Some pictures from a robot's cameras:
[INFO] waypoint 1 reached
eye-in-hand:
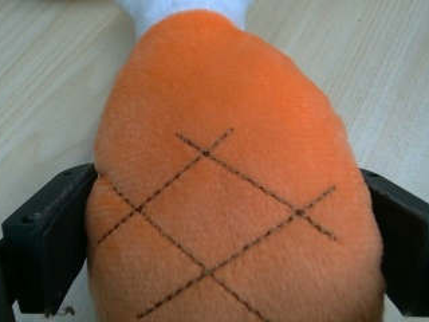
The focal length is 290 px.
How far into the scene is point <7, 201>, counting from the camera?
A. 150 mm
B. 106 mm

B.

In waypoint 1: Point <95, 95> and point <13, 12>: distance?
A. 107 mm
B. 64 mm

B.

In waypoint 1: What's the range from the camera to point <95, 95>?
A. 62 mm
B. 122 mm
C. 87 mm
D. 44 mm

B.

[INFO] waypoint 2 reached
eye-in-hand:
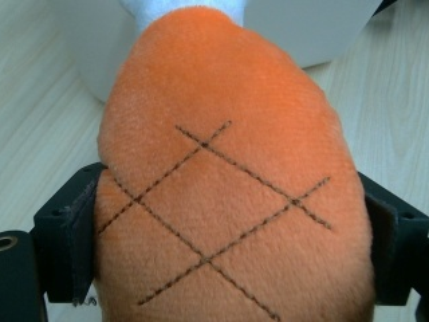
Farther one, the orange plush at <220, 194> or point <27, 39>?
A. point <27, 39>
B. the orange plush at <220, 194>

A.

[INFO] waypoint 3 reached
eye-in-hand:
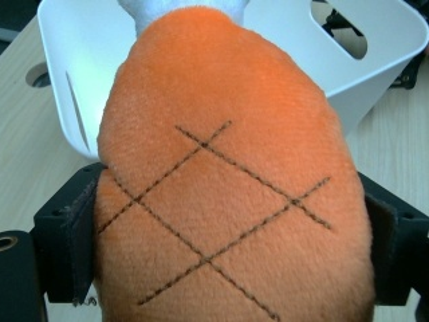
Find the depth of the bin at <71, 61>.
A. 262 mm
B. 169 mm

A.

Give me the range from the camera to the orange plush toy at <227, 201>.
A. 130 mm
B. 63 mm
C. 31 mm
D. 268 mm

B.

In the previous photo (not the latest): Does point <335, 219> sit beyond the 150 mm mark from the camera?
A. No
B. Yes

A.

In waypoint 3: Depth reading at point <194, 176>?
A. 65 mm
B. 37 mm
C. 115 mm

A.

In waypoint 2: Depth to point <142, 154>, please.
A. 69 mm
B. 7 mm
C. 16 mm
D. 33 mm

A.

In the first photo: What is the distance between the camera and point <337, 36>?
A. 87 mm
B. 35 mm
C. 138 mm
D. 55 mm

C.

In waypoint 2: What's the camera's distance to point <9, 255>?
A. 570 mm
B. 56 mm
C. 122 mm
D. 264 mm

B.

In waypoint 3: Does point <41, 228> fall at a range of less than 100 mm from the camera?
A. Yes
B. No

A.

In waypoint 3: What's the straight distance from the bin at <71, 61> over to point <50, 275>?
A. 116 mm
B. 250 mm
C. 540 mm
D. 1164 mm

B.

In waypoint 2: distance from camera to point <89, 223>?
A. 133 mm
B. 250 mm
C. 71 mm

C.

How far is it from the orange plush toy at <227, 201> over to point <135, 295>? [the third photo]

29 mm.

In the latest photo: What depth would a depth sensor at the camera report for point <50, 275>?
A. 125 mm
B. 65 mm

B.

